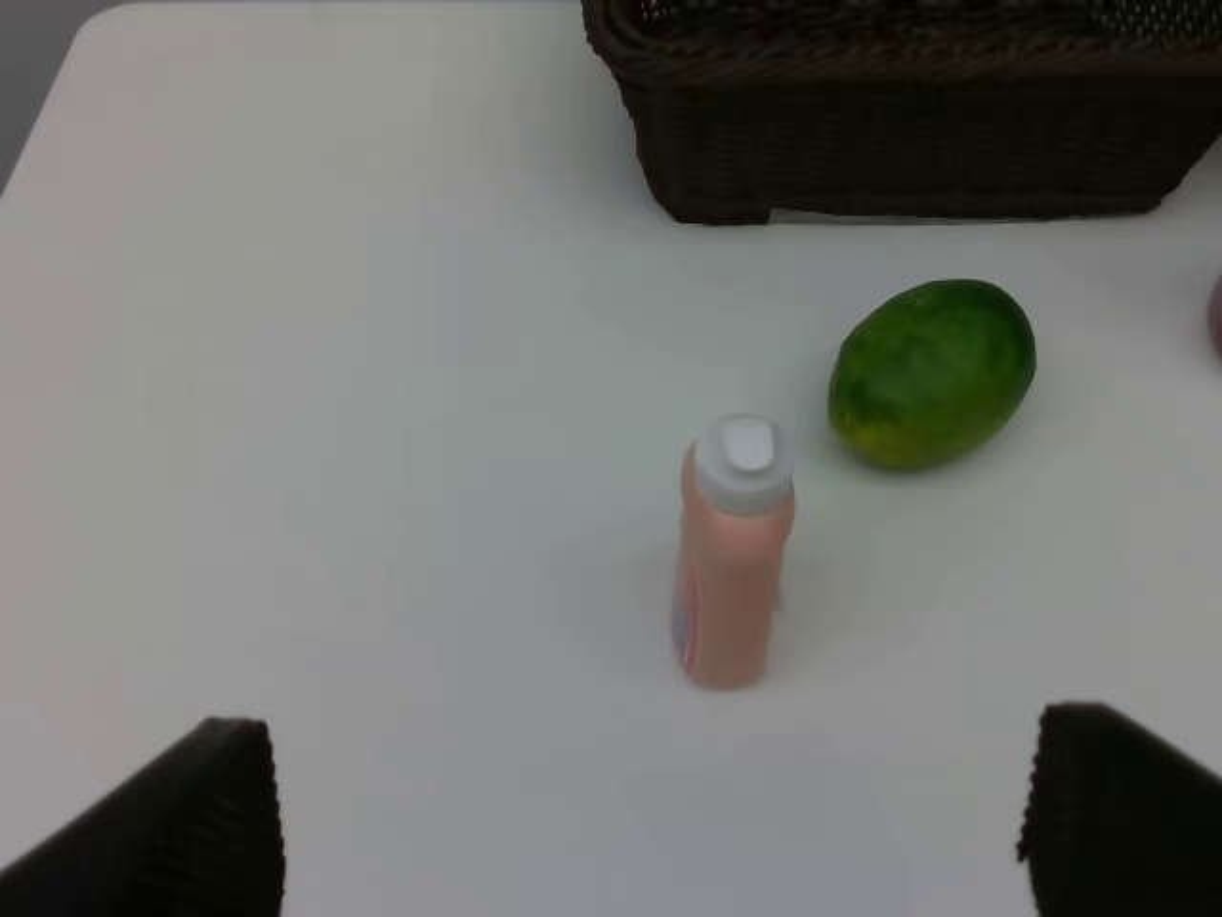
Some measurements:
> Tell me if the green lime-like fruit would slide into a 0.2 m opening without touching the sides.
yes
> Give an estimate of the distance between the dark brown basket seen at (x=896, y=115) and the pink white-capped bottle seen at (x=736, y=554).
0.24 m
> Give me the range from the camera to the pink white-capped bottle.
0.33 m
